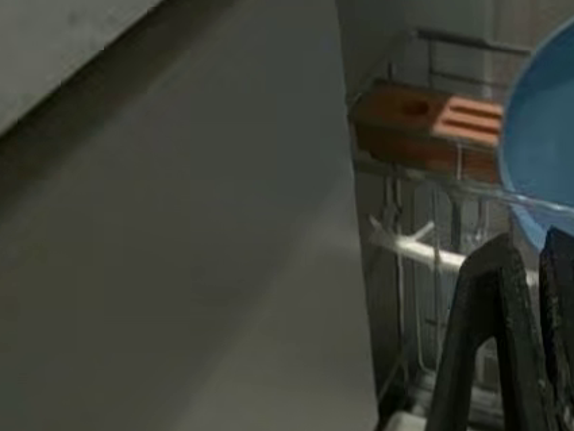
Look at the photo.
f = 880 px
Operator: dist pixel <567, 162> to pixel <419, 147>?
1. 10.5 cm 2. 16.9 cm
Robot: 1
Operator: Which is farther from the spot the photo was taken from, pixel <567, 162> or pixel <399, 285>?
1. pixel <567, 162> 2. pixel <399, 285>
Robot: 2
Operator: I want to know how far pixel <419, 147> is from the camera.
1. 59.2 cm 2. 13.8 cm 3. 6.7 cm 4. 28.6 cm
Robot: 1
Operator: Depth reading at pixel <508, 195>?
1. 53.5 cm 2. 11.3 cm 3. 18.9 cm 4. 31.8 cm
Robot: 1
